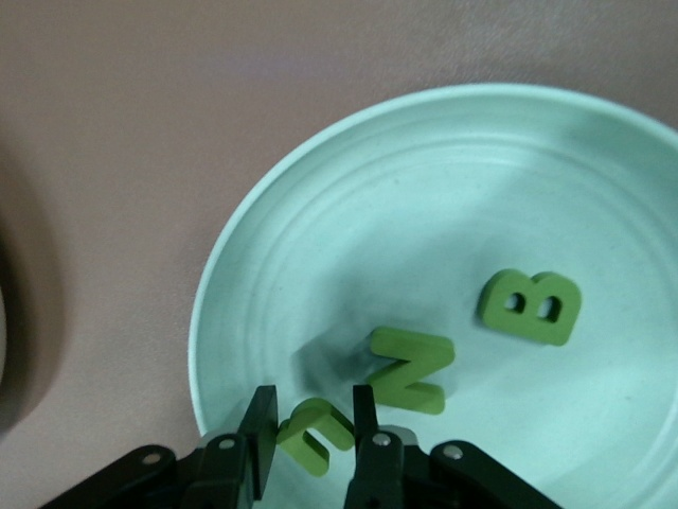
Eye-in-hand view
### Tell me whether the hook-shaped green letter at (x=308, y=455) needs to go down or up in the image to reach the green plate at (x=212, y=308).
up

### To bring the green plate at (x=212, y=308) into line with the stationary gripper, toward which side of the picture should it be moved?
right

